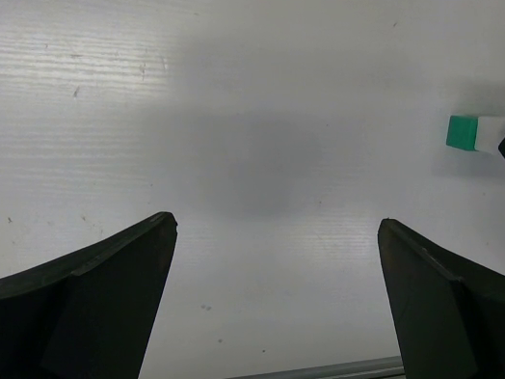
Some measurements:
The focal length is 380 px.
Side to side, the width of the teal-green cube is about 2.7 cm.
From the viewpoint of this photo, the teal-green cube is 35.2 cm away.
